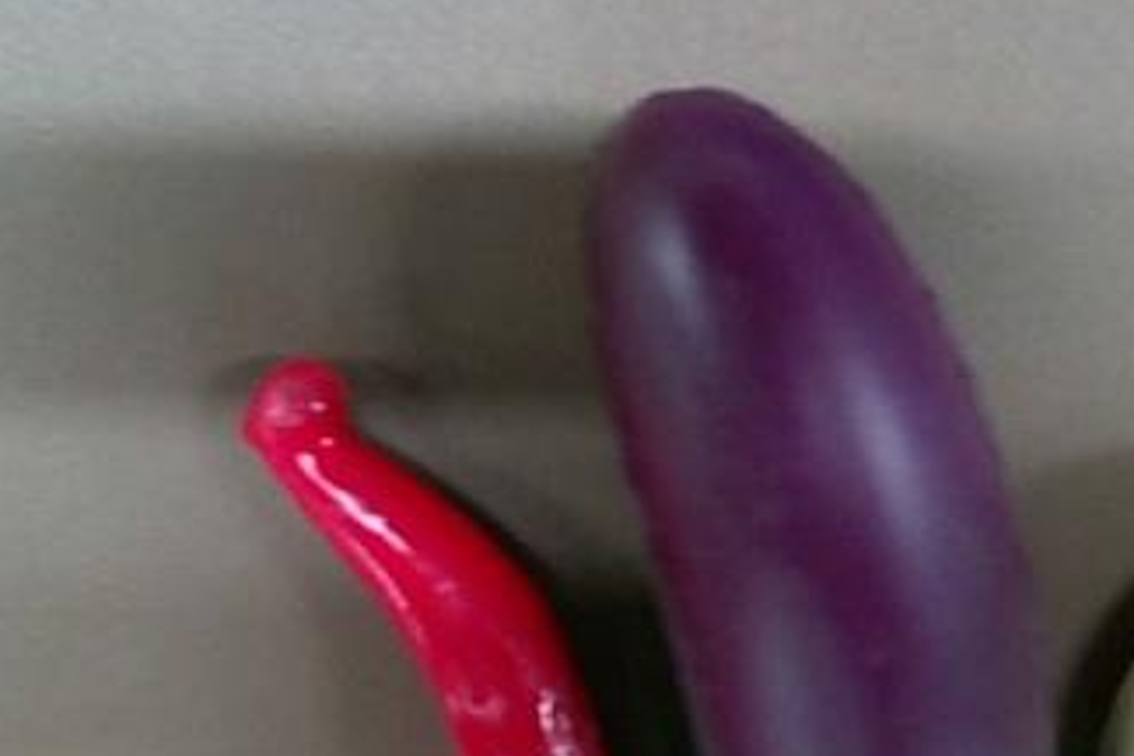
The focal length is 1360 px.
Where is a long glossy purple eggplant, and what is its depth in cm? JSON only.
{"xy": [834, 617], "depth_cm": 13.8}
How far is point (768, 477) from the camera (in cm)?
13.4
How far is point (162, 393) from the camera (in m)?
0.15
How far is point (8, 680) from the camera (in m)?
0.16
